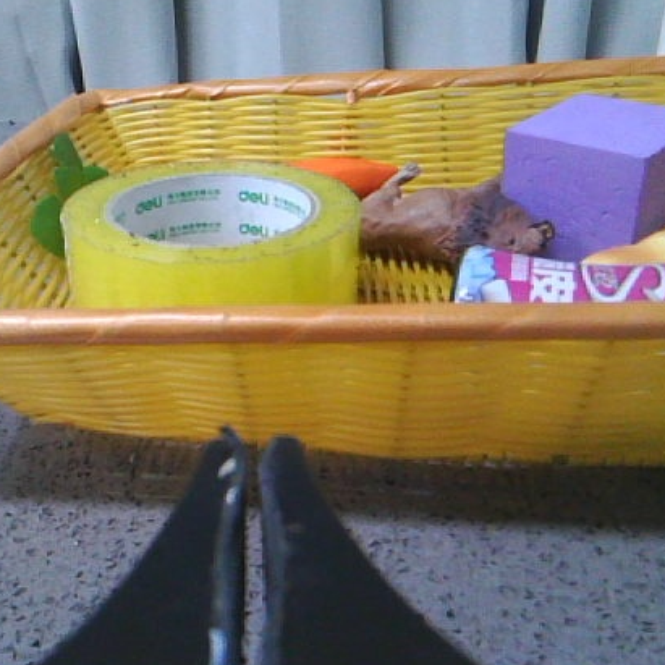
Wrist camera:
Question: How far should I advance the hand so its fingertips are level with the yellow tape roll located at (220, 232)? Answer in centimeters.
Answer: 23.3 centimeters

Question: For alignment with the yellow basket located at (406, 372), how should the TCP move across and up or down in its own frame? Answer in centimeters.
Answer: right by 4.2 centimeters / down by 2.2 centimeters

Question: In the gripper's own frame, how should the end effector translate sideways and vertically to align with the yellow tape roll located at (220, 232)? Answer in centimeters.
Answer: left by 0.7 centimeters / down by 3.1 centimeters

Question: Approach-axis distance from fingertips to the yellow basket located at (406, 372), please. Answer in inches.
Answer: 3.2 inches

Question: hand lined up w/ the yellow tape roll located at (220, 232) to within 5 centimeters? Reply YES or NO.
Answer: YES

